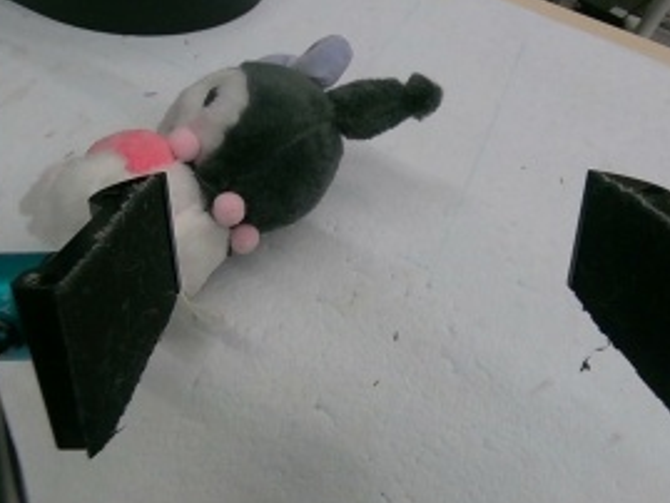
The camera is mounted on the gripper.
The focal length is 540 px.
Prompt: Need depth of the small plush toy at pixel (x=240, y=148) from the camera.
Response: Depth: 15.9cm.

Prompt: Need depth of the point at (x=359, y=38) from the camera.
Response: Depth: 30.3cm.

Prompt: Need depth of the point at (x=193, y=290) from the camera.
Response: Depth: 16.4cm.

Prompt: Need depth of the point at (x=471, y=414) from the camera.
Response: Depth: 17.6cm.

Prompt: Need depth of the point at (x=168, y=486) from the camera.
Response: Depth: 14.7cm.

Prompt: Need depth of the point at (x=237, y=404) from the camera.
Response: Depth: 16.4cm.

